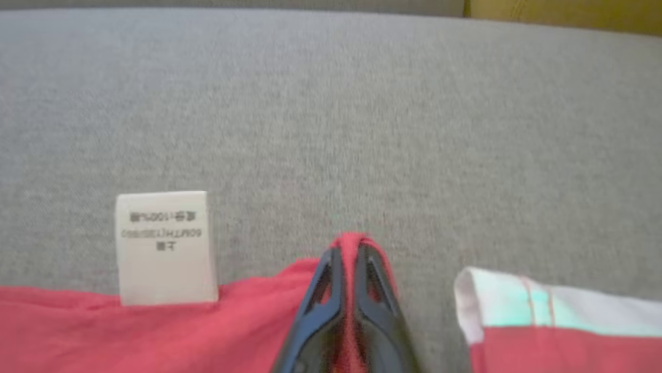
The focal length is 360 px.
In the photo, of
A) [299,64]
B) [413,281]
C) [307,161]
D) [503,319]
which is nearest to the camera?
[503,319]

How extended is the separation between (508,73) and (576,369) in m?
0.16

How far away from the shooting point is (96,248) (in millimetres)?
128

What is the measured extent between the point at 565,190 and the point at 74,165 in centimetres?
20.0

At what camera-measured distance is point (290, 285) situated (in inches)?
4.34

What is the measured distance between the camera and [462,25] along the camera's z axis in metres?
0.22

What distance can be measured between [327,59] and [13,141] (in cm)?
14.7

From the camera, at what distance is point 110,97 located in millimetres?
175

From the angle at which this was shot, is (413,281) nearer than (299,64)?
Yes

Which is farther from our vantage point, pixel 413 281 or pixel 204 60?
pixel 204 60

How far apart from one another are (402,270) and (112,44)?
195 millimetres

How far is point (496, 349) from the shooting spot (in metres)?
0.07

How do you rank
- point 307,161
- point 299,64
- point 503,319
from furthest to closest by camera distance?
point 299,64 → point 307,161 → point 503,319

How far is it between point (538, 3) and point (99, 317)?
395 millimetres

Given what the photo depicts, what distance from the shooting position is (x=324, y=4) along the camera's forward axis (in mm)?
363

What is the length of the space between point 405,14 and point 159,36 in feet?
0.83

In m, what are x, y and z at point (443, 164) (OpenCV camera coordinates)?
(0.047, -0.009, 0.149)

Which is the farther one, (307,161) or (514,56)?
(514,56)

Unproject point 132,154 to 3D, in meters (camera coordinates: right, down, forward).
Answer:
(-0.082, -0.013, 0.153)

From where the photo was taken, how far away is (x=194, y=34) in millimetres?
210

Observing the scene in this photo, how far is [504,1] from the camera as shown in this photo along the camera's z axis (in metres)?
0.35

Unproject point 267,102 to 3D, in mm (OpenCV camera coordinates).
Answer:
(-29, -38, 172)

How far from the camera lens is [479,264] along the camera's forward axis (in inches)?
4.81
